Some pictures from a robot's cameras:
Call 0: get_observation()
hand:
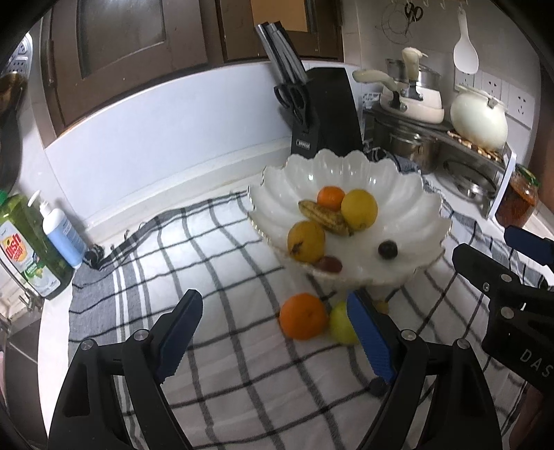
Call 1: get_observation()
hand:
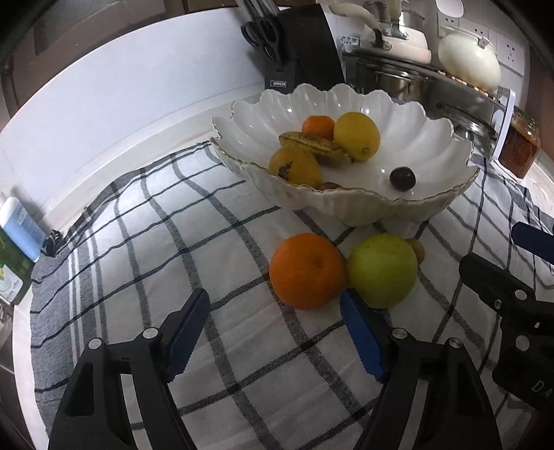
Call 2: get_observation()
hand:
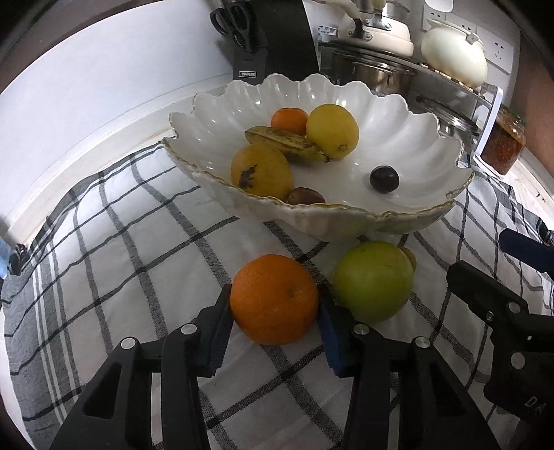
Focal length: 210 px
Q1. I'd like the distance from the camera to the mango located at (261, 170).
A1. ~5.1 in

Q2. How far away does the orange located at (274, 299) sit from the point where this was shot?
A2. ~3.6 in

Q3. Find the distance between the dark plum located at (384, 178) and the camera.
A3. ~6.5 in

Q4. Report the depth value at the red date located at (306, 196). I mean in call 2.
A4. ~5.5 in

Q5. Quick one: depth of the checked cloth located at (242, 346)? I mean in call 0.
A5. ~8.0 in

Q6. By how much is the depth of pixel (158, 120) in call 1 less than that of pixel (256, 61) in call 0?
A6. 2.7 in

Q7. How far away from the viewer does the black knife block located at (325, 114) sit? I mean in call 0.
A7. ~13.5 in

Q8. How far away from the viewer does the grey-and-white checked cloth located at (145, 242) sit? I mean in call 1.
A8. ~7.6 in

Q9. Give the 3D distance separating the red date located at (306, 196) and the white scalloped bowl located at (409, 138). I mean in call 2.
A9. ~7.1 in

